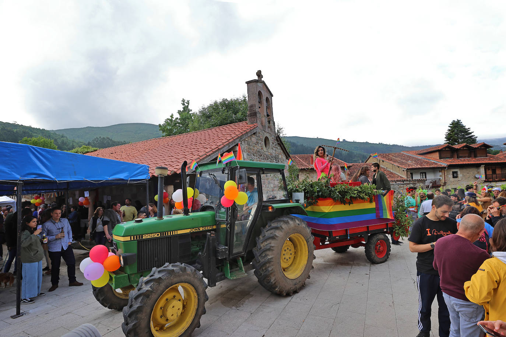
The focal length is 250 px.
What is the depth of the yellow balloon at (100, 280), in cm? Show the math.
Endpoints: (92, 285), (108, 272)
Real size ≈ 27.2 cm
Size in pixels = √((108 - 92)² + (285 - 272)²) = 21 px
Distance = focal length × real size / size in pixels = 250 × 27.2 / 21 = 323.8 cm
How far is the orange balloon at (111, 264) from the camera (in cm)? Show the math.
Endpoints: (102, 264), (120, 264)
Real size ≈ 22.5 cm
Size in pixels = 120 - 102 = 18 px
Distance = focal length × real size / size in pixels = 250 × 22.5 / 18 = 312.5 cm
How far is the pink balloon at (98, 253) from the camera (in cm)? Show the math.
Endpoints: (89, 254), (108, 254)
Real size ≈ 24.7 cm
Size in pixels = 108 - 89 = 19 px
Distance = focal length × real size / size in pixels = 250 × 24.7 / 19 = 325.0 cm
